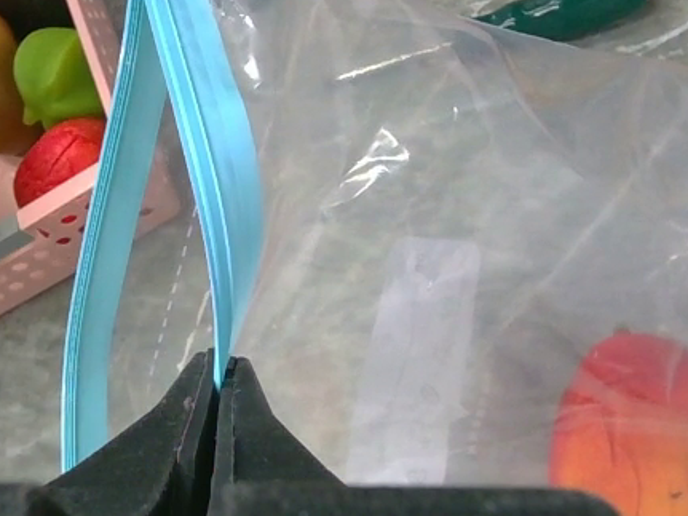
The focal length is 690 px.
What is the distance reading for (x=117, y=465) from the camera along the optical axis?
8.1 cm

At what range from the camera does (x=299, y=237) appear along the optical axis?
36.6cm

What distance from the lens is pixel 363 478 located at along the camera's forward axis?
0.318m

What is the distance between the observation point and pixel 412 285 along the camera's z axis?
343 millimetres

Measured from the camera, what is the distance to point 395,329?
0.338 metres

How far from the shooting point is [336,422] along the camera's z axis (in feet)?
1.081

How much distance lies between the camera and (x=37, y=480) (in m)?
0.356

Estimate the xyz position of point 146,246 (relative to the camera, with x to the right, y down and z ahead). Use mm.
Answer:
(-114, -6, 386)

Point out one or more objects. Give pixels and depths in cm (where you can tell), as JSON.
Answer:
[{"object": "orange-red fruit", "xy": [644, 446], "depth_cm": 28.9}, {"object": "green-handled screwdriver", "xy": [572, 2], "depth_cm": 34.7}, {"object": "clear zip-top bag", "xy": [516, 190]}]

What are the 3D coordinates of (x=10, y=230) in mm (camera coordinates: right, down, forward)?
(-157, -13, 309)

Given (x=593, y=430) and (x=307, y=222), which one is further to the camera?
(x=307, y=222)

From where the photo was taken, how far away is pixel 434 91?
37.3 centimetres

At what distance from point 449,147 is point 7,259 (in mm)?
233

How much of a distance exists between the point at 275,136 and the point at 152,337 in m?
0.129

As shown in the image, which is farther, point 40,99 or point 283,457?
point 40,99

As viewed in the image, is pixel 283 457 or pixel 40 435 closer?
pixel 283 457

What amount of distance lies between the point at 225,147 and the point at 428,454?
22.2 cm

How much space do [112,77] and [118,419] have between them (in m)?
0.184
